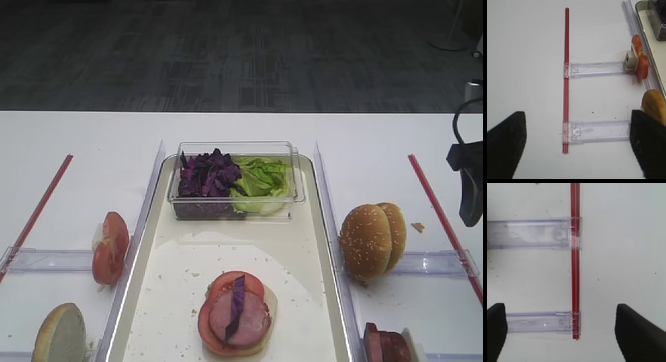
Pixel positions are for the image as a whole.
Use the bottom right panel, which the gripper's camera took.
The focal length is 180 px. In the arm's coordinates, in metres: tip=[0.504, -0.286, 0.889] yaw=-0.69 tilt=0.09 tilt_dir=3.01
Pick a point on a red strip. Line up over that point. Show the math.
Red strip: pixel (575, 258)
Where the gripper would land: (568, 253)
Gap right in the picture ≈ 0.009 m
Gap up in the picture ≈ -0.007 m
Picture right, in the arm's axes = (cos(yaw), sin(yaw)) = (cos(-0.69), sin(-0.69)) = (0.771, -0.637)
Picture up, in the arm's axes = (-sin(yaw), cos(yaw)) = (0.637, 0.771)
Move = gap right * picture right + gap up * picture up = 0.009 * (0.771, -0.637) + (-0.007) * (0.637, 0.771) = (0.002, -0.011) m
Target = tip + move = (0.504, -0.286) + (0.002, -0.011) = (0.506, -0.297) m
Distance to move = sqrt(0.002^2 + (-0.011)^2) = 0.011 m
Lined up before the move (within 0.02 m)? 0.011 < 0.02, so yes
